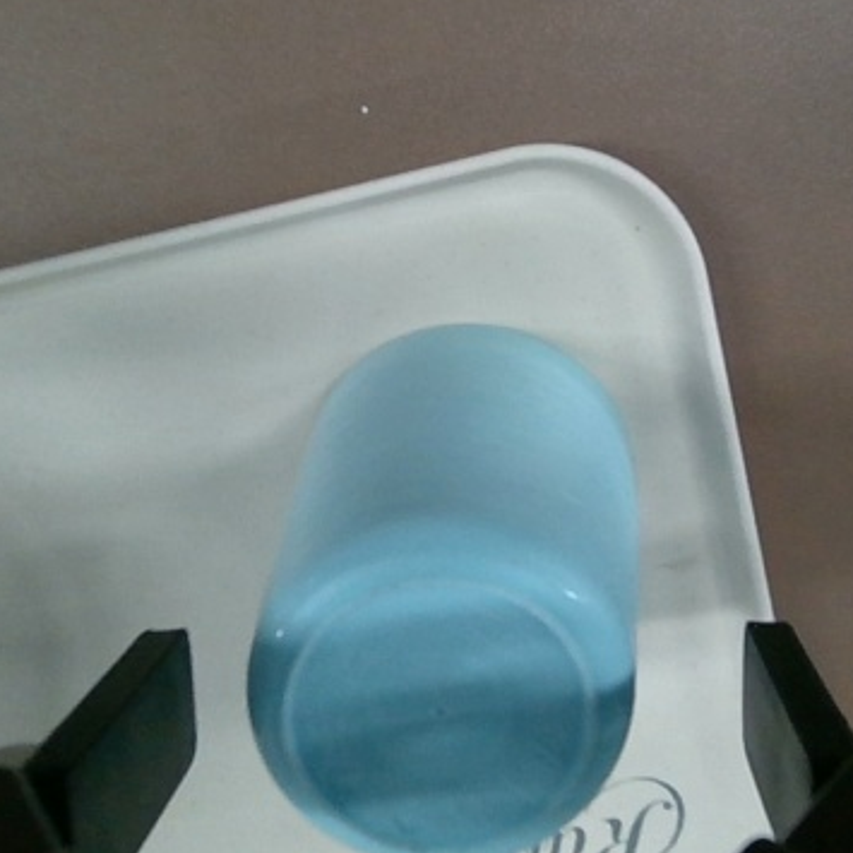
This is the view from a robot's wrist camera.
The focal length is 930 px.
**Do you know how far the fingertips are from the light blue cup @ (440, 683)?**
approx. 0.036 m

